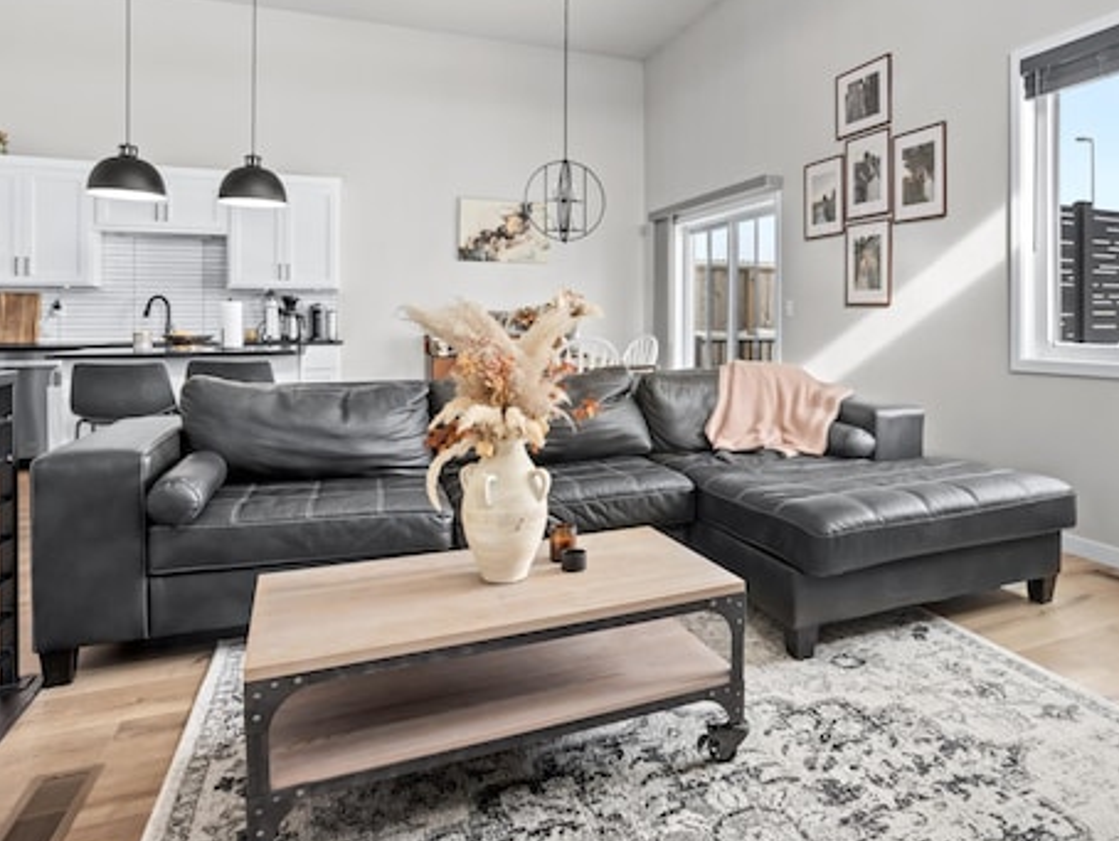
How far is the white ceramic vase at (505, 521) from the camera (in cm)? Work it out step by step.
Opposite edges: (504, 441), (508, 584)
Physical span ≈ 34.0 cm
Span in pixels = √((508 - 504)² + (584 - 441)²) = 143 px
Focal length ≈ 800 px
Depth = focal length × physical span / span in pixels = 800 × 34.0 / 143 = 190.2 cm
